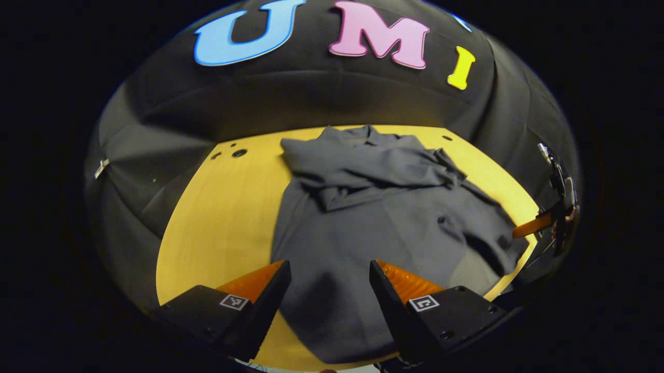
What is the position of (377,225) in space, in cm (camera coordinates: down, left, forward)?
(6.4, -7.5, 26.3)

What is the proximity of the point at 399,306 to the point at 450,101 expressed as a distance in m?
0.862

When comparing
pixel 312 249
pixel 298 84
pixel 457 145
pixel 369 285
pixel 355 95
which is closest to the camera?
pixel 369 285

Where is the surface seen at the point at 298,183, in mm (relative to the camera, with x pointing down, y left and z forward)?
(-19, 70, 341)

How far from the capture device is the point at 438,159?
0.370 meters

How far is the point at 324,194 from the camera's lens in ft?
0.972

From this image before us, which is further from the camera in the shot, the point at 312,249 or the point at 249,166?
the point at 249,166

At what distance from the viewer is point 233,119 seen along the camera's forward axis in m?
0.448

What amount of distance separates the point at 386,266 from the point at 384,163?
287 millimetres

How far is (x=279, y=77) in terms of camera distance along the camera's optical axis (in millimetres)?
361

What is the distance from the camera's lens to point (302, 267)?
0.685 feet

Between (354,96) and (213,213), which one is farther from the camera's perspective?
(354,96)

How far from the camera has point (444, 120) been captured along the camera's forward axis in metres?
0.621

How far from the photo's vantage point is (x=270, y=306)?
0.076 metres

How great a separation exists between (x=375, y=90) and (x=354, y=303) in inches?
25.21

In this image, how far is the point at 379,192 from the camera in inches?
12.23

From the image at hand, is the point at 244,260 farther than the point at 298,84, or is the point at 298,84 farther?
the point at 298,84

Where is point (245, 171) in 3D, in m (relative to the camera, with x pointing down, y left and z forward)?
(-0.060, 0.229, 0.397)

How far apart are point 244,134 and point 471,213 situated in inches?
28.89

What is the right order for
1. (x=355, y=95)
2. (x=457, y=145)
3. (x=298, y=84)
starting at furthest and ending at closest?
(x=457, y=145), (x=355, y=95), (x=298, y=84)

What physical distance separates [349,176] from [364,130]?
35.7 centimetres

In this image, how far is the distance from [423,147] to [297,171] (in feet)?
1.392

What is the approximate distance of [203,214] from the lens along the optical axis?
0.912 feet
